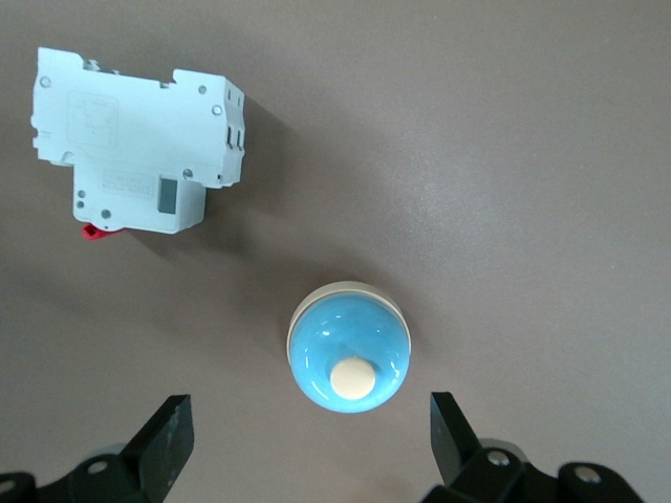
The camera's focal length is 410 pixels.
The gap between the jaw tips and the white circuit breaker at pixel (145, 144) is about 4.8 inches.
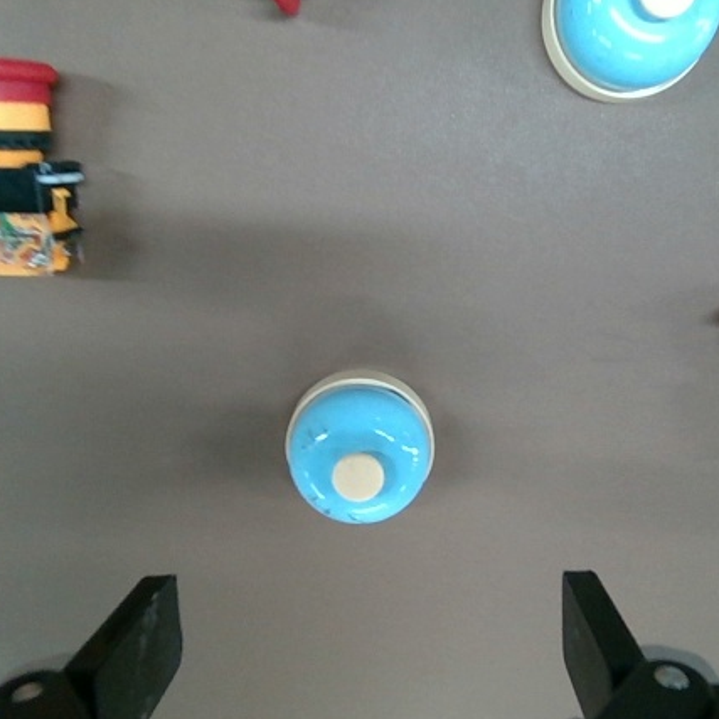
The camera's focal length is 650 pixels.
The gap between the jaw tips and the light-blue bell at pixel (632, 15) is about 7.9 inches.
